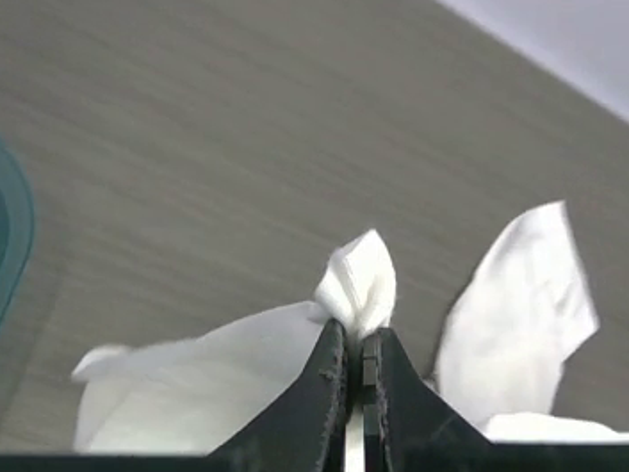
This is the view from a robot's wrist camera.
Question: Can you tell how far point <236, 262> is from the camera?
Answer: The distance from the camera to point <236, 262> is 22.0 inches.

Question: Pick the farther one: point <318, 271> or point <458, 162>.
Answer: Between point <318, 271> and point <458, 162>, the greater distance from the camera belongs to point <458, 162>.

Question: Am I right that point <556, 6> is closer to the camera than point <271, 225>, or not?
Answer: Nope.

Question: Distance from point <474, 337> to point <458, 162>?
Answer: A straight line from point <458, 162> to point <474, 337> would be 6.9 inches long.

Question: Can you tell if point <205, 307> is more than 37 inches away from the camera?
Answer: Nope.

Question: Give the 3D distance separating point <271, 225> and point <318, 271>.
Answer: The real-world distance between point <271, 225> and point <318, 271> is approximately 2.1 inches.

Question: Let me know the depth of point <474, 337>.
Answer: The range from the camera to point <474, 337> is 24.7 inches.

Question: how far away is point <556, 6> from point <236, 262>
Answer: The distance from point <236, 262> to point <556, 6> is 17.8 inches.

